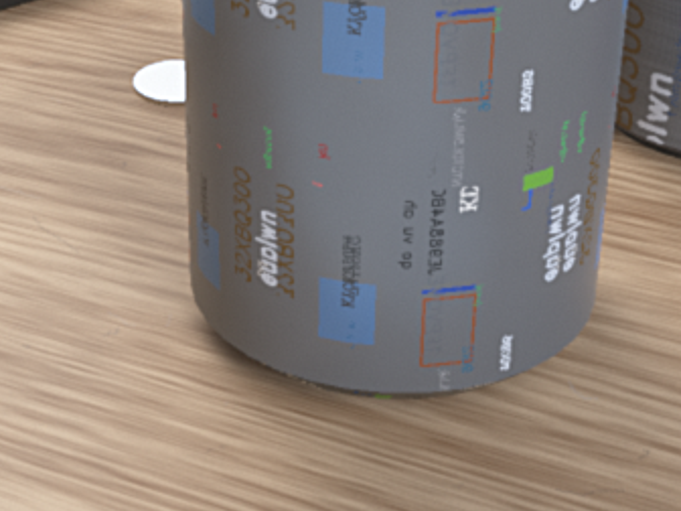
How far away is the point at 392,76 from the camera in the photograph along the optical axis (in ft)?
1.029

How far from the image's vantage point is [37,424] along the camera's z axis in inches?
13.69

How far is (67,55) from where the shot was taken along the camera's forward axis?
49.7 centimetres

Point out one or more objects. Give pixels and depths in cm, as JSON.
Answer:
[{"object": "jar", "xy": [404, 41], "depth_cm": 31.0}]

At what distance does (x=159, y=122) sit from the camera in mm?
462

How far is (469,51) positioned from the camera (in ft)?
1.025

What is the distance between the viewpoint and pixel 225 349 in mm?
372
